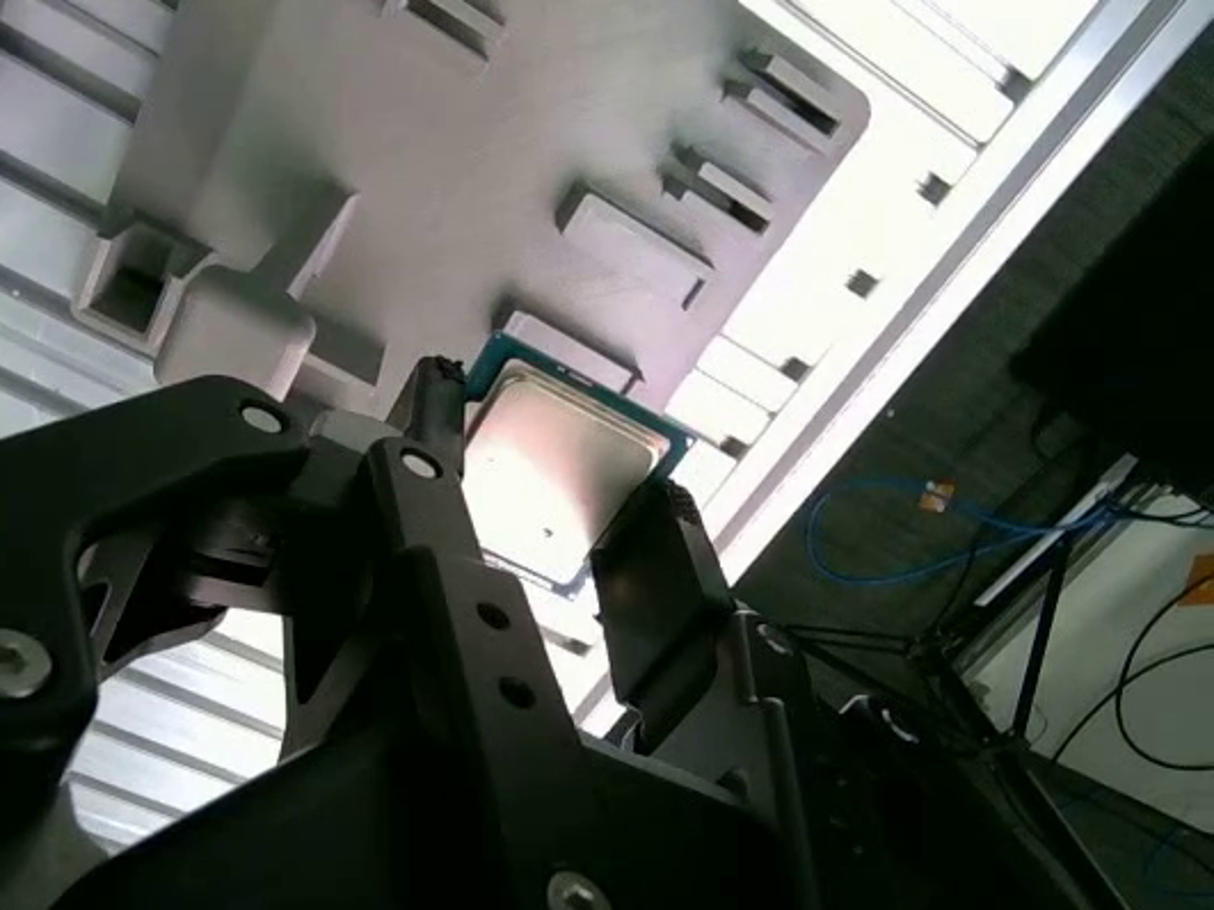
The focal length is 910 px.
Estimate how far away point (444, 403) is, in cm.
13.5
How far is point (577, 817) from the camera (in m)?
0.071
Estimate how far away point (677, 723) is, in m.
0.121
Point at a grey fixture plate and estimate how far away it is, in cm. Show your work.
Location: (469, 124)
Opposite edges: (115, 195), (815, 195)
Size in pixels = 815 - 115 = 700 px
Physical size ≈ 24.8 cm
Distance = focal length × physical size / size in pixels = 910 × 24.8 / 700 = 32.2 cm
